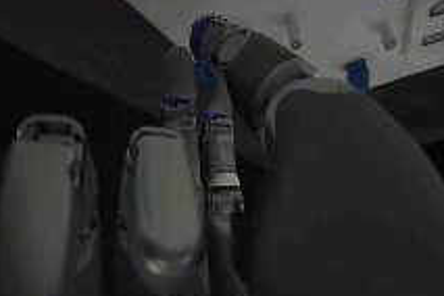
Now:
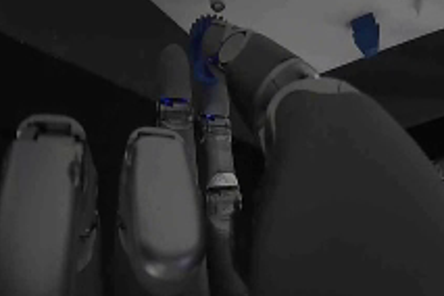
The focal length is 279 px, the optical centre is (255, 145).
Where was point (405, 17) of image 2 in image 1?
[394, 61]
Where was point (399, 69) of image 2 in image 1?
[390, 102]
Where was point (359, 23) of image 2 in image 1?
[352, 68]
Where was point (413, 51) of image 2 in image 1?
[403, 87]
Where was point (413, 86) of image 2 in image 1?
[405, 116]
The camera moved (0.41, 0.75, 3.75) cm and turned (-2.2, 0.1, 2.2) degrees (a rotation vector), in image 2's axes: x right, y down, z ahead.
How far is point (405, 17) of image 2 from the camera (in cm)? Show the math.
Same point in image 1: (394, 61)
Lens distortion: too large to triangulate
Estimated depth ≈ 20.8 cm
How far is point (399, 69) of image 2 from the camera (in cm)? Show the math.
Same point in image 1: (390, 102)
Lens distortion: too large to triangulate
Estimated depth ≈ 31.0 cm
